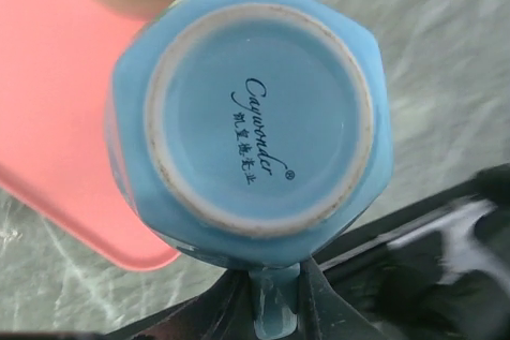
required jaw opening for the light blue ceramic mug: 6 centimeters
the pink tray at (x=38, y=48) → the light blue ceramic mug at (x=250, y=141) length: 23 centimeters
the light blue ceramic mug z distance from camera: 10 centimeters
